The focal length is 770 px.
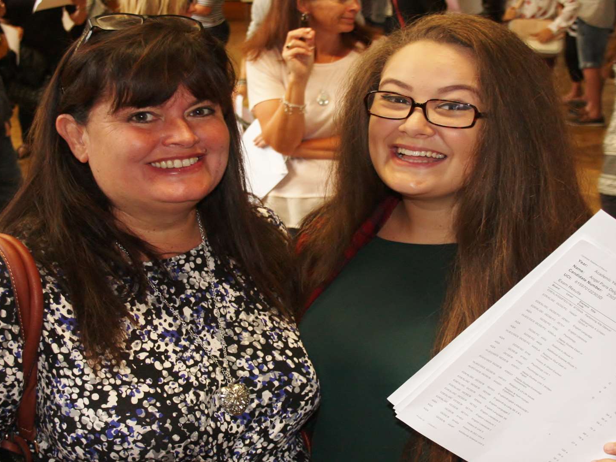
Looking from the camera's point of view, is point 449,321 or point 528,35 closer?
point 449,321

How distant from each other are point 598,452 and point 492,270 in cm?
42

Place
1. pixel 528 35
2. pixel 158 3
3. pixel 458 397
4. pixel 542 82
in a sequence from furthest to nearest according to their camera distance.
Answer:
pixel 528 35 → pixel 158 3 → pixel 542 82 → pixel 458 397

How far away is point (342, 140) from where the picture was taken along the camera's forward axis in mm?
2067

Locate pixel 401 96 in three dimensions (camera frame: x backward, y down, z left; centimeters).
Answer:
(-175, -31, -21)

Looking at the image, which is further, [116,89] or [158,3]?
[158,3]

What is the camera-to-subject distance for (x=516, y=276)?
1.63 meters

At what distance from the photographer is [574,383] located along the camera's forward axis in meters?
1.42

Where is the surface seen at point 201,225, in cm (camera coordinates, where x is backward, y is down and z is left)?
(-192, -1, 27)

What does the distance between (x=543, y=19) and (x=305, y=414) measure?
18.2 ft

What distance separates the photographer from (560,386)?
1424 mm

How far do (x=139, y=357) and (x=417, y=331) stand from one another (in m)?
0.61

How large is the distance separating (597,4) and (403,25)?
17.4 ft

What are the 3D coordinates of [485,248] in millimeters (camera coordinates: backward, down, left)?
(-1696, 38, -394)

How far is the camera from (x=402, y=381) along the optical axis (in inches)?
65.7

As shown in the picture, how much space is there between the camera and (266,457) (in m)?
1.76

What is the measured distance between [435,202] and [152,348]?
74 cm

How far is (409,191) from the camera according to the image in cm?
173

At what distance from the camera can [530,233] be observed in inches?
65.4

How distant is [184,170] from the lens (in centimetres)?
167

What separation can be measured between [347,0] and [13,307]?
6.37 ft

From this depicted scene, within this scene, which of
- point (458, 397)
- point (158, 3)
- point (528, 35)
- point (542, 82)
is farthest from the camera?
point (528, 35)

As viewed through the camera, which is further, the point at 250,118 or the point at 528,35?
the point at 528,35
